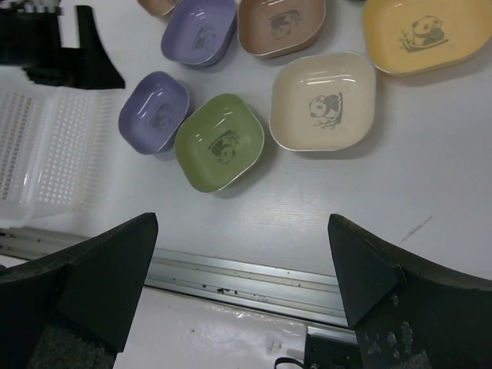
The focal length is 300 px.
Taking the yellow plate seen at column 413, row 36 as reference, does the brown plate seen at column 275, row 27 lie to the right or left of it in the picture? Left
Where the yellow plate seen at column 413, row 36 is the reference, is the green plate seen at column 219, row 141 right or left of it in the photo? Left
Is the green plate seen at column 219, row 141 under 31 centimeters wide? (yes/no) Yes
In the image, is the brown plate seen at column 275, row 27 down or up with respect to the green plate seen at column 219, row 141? Up
